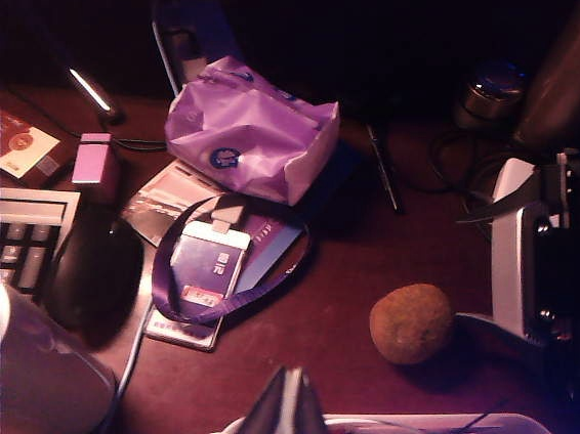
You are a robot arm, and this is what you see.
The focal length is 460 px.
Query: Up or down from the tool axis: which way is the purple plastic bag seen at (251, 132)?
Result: down
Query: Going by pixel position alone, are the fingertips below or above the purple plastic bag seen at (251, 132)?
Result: below
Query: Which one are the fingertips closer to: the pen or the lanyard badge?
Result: lanyard badge
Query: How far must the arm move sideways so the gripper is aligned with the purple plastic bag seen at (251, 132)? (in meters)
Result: left: 0.068
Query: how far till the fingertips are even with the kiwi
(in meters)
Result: 0.204
